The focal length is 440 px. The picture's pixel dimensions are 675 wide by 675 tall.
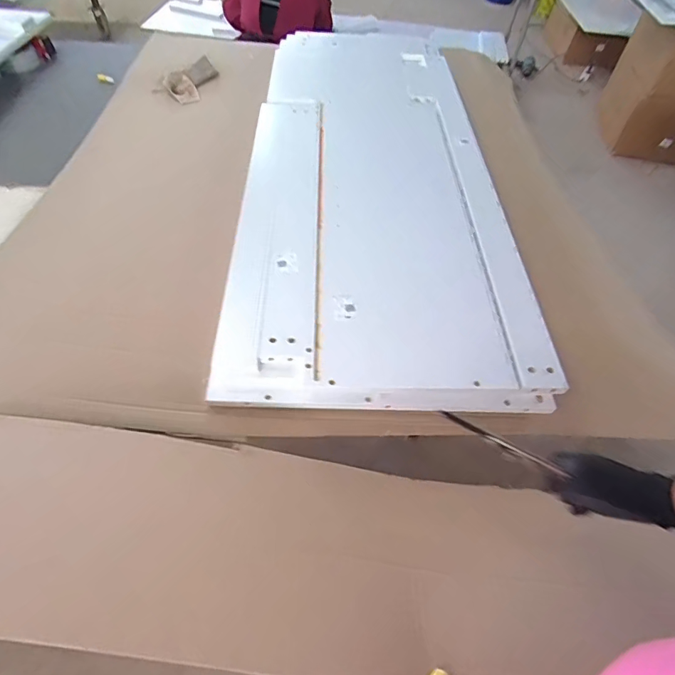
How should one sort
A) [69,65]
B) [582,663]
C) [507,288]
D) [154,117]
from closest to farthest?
[582,663] < [507,288] < [154,117] < [69,65]

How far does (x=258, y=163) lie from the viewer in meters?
1.022

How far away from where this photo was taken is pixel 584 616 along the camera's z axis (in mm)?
475

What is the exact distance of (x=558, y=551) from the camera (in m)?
0.536

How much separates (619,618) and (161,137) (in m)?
1.296

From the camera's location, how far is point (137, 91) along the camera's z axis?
1.248 metres

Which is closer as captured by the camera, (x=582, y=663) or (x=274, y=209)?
(x=582, y=663)

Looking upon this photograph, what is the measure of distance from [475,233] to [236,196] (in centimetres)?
56.2

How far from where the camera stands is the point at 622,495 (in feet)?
1.481

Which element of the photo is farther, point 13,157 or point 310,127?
point 13,157

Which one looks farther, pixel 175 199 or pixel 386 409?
pixel 175 199

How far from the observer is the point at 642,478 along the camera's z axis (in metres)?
0.459

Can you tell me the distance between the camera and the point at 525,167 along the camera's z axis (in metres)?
1.480

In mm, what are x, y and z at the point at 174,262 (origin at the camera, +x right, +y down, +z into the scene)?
(-357, -164, 955)

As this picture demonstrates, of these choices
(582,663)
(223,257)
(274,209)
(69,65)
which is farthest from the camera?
(69,65)

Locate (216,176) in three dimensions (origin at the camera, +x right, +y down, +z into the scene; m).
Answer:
(-0.297, -0.395, 1.069)

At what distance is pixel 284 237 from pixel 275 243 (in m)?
0.021

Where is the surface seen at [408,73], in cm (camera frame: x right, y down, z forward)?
(20.8, -77.3, 128.0)

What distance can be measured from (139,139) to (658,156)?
94.58 inches

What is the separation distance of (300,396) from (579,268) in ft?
3.148

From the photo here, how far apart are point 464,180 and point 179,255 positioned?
652 millimetres

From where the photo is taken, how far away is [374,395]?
0.678 m

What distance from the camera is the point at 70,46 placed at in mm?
1492
